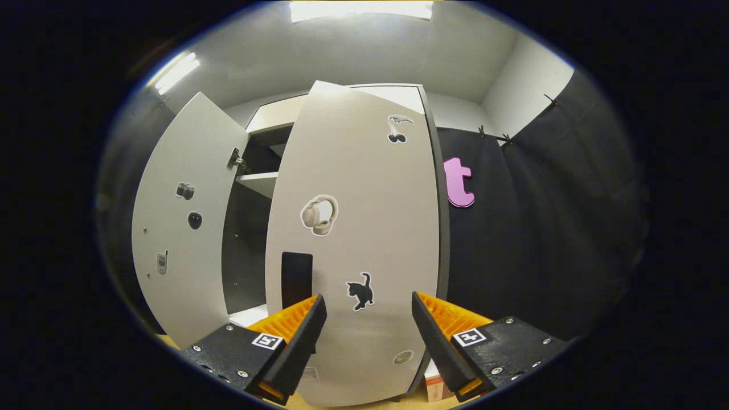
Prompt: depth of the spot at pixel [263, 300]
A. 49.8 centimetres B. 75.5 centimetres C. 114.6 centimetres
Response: A.

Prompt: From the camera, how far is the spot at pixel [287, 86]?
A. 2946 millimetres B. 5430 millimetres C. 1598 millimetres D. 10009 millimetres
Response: C.

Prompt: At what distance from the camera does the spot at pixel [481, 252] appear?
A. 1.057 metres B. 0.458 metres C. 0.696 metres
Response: C.

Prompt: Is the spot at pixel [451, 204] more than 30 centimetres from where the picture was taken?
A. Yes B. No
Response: A.

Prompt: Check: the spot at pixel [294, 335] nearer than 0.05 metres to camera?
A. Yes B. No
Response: B.

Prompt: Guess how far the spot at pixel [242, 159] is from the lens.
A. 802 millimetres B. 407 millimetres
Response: B.

